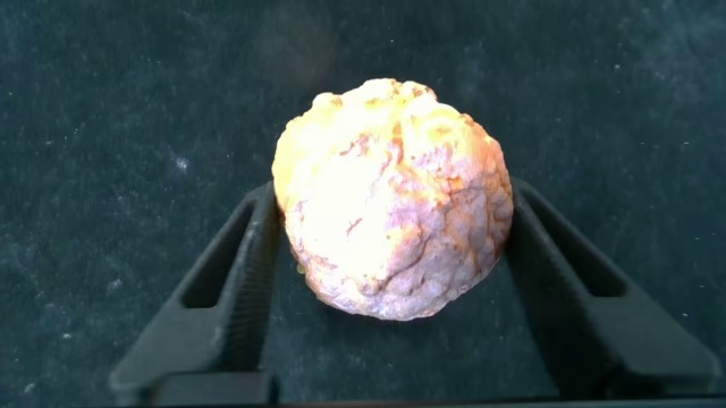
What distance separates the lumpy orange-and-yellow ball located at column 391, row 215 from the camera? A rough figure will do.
3 inches
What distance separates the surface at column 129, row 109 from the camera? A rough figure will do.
6 inches
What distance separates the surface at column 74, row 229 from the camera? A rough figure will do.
5 inches
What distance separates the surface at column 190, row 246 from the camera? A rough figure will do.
6 inches
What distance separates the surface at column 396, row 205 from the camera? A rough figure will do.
3 inches
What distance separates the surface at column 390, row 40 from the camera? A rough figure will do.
6 inches
